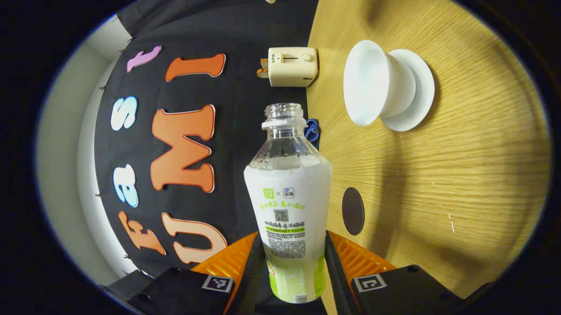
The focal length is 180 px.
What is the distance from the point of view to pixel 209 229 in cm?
60.7

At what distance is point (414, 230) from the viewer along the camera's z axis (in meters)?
0.112

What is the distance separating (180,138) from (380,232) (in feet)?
2.336

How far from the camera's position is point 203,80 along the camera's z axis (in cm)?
61.6

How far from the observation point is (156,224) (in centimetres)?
62.2

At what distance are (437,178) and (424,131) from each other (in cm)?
4.8

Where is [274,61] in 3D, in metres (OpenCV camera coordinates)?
(-0.024, -0.332, 0.451)

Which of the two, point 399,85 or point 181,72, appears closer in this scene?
point 399,85

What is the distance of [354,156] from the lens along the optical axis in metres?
0.271

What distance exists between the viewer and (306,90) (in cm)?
66.0

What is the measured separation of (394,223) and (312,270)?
4.42 inches

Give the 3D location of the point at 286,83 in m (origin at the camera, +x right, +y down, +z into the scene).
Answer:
(0.019, -0.310, 0.584)

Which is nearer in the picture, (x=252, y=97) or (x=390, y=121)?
(x=390, y=121)

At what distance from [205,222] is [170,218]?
189 mm

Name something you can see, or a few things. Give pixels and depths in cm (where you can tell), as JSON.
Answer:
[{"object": "lidless teacup", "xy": [376, 83]}, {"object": "dark round coaster", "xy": [352, 211], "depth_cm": 26.7}, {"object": "uncapped water bottle", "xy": [288, 202]}]

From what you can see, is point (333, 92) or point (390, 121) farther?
point (333, 92)

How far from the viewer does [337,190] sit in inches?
13.71

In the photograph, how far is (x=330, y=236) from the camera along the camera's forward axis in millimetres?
123
